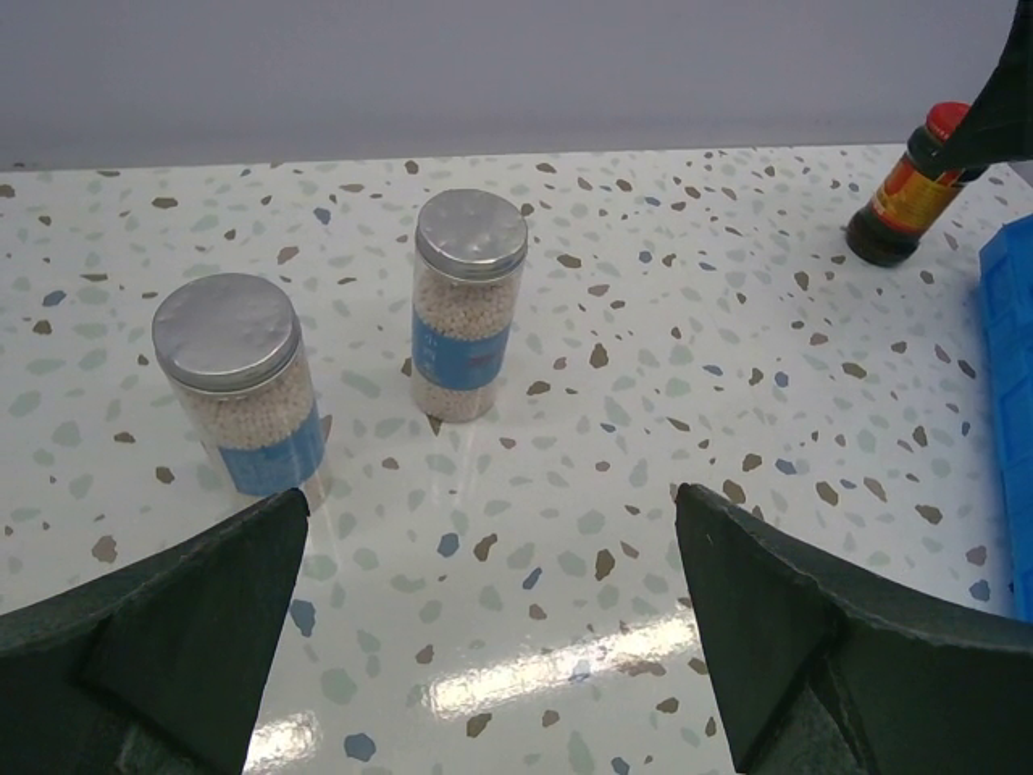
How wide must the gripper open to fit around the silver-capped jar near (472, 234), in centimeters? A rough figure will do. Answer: It's about 6 centimeters across.
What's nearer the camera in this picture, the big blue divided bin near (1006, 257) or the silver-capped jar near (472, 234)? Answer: The silver-capped jar, I think.
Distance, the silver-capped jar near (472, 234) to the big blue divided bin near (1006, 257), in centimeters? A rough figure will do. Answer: approx 51 centimeters
